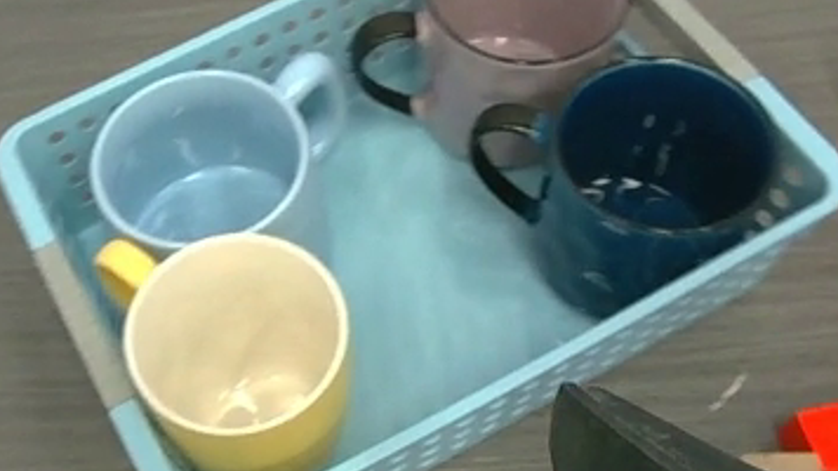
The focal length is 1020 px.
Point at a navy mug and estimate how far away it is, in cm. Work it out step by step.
Position in the image: (662, 135)
Endpoints: (529, 222), (751, 98)
Apparent span = √((751 − 529)² + (222 − 98)²) = 254 px
Real span ≈ 10.1 cm
Depth = focal length × real span ÷ apparent span = 1020 × 10.1 ÷ 254 = 40.6 cm
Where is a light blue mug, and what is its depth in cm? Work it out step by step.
Position in the image: (210, 144)
Endpoints: (92, 154), (323, 154)
Apparent span = 323 − 92 = 231 px
Real span ≈ 9.7 cm
Depth = focal length × real span ÷ apparent span = 1020 × 9.7 ÷ 231 = 42.8 cm
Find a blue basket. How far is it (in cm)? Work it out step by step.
Position in the image: (467, 340)
Endpoints: (88, 367), (730, 46)
Apparent span = √((730 − 88)² + (367 − 46)²) = 718 px
Real span ≈ 29.6 cm
Depth = focal length × real span ÷ apparent span = 1020 × 29.6 ÷ 718 = 42.1 cm
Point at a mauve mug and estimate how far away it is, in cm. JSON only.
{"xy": [516, 22], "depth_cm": 45.5}
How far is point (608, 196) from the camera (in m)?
0.464
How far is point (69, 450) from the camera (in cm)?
46.0
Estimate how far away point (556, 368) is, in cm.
38.2
